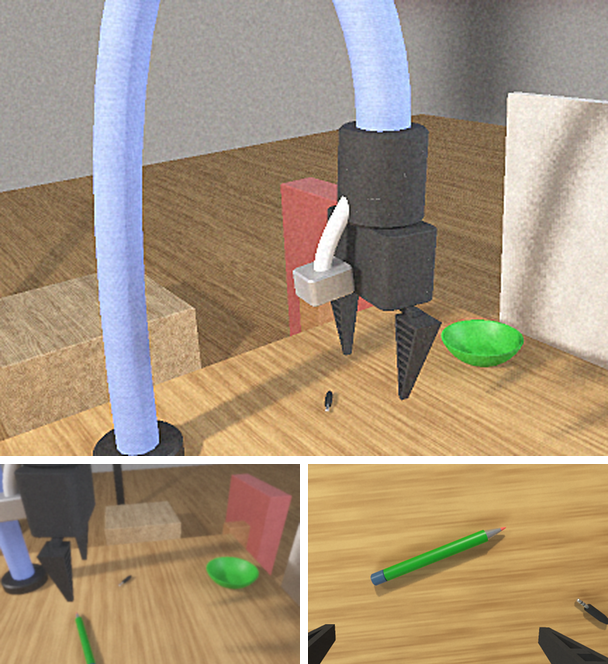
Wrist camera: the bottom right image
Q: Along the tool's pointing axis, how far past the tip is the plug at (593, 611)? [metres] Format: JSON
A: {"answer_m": 0.120}
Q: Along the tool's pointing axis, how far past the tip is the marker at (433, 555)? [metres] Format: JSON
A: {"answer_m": 0.114}
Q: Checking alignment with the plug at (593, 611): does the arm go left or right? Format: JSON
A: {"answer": "right"}
